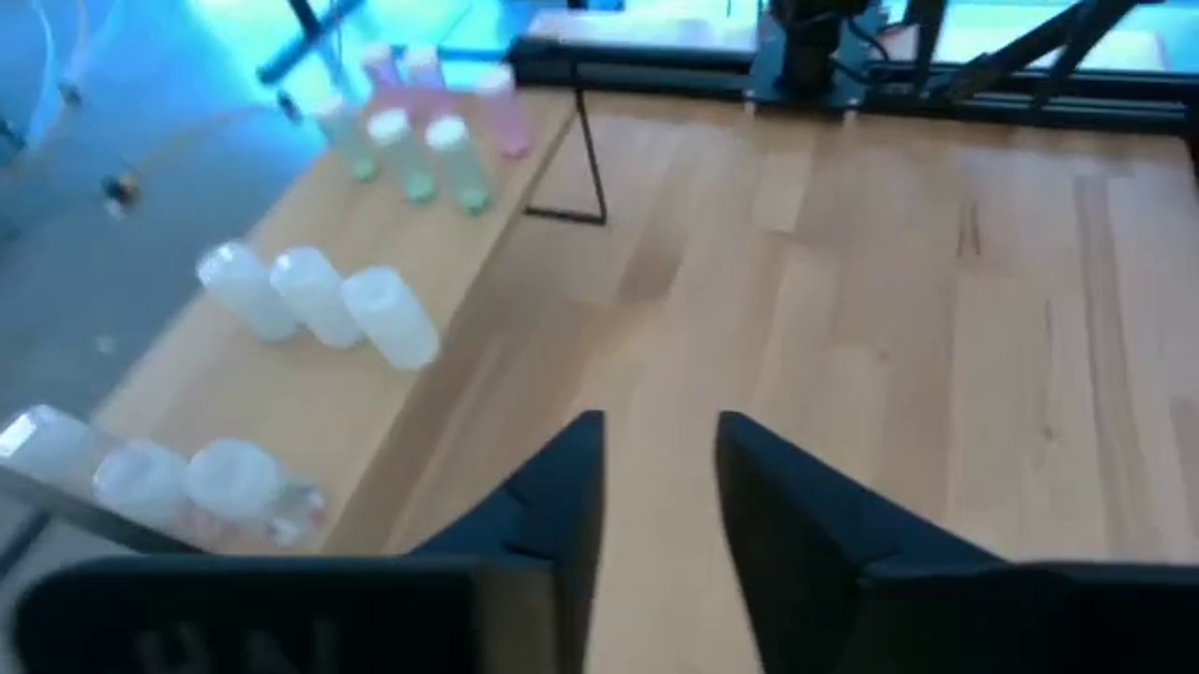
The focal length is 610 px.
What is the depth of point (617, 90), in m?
0.74
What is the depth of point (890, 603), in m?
0.05
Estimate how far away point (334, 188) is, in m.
0.47
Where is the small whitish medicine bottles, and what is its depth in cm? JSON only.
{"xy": [310, 296], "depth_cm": 33.4}
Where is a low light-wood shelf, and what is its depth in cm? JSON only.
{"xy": [208, 382], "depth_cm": 37.5}
